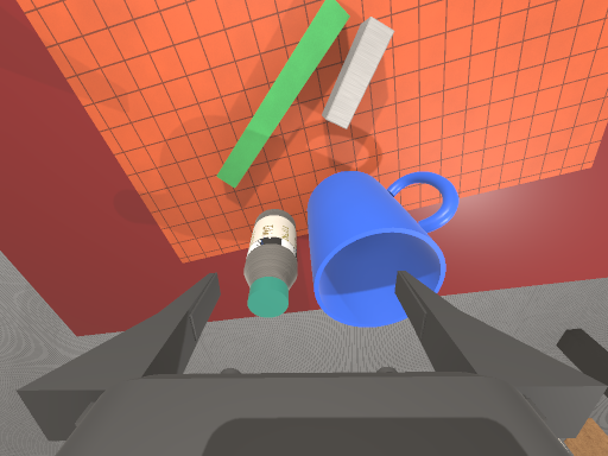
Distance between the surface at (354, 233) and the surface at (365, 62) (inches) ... 5.0
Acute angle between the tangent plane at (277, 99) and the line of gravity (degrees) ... 90
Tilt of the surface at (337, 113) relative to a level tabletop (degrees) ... 1
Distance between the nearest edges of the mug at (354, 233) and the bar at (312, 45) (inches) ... 2.6
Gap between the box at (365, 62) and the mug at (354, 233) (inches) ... 1.7
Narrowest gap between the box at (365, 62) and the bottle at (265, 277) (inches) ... 4.0
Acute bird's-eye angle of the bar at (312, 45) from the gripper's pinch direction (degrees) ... 51
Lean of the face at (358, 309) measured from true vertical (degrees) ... 0
